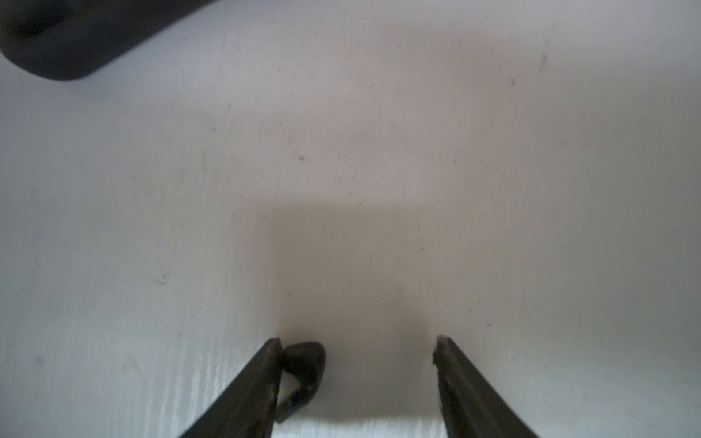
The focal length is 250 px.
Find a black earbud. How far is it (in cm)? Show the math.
Position in the image: (303, 369)
Edge pixels: (298, 409), (305, 342)
Apparent size = √((305 − 298)² + (409 − 342)²) = 67 px
Real size ≈ 2.4 cm
Distance from the camera = focal length × real size ÷ apparent size = 250 × 2.4 ÷ 67 = 9.0 cm
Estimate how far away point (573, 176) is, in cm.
10.7
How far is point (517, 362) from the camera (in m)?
0.102
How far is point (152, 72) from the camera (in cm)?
9.7
